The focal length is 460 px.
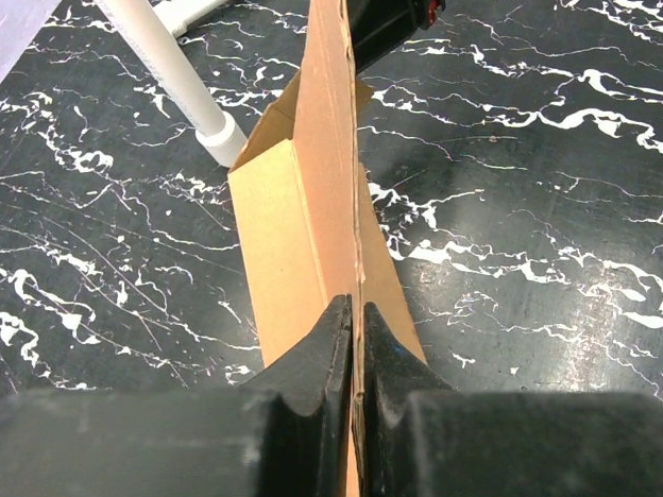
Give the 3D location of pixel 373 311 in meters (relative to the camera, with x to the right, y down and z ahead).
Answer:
(0.012, 0.018, 0.128)

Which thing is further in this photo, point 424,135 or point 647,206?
point 424,135

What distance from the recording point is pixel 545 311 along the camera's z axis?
31.6cm

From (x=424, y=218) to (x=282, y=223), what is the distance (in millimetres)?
141

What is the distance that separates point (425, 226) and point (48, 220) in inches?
13.96

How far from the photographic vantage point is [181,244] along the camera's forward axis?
0.407m

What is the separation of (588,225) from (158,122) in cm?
40.0

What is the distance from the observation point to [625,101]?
35.9 cm

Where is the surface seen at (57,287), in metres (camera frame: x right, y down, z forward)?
(-0.241, 0.034, 0.420)

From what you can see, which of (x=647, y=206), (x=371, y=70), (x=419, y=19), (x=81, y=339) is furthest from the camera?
(x=371, y=70)

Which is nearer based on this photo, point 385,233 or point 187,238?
point 385,233

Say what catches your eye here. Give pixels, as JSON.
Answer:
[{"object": "cardboard", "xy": [319, 175]}]

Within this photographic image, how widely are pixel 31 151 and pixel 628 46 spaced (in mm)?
579

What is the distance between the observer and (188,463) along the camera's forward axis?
1.21 inches

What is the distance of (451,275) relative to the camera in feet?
1.119

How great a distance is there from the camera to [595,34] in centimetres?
38.8

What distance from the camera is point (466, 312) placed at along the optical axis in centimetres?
32.9

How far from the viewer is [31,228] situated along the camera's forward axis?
1.484ft
